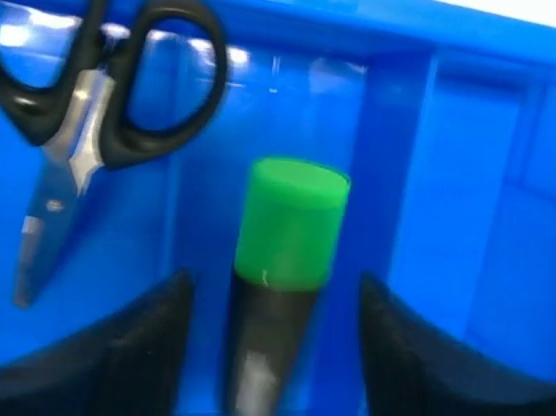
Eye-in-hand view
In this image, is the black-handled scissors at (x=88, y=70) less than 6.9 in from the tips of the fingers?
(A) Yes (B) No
(A) Yes
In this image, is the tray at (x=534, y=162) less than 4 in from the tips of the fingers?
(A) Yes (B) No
(B) No
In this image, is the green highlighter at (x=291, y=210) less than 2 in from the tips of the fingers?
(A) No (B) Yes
(B) Yes
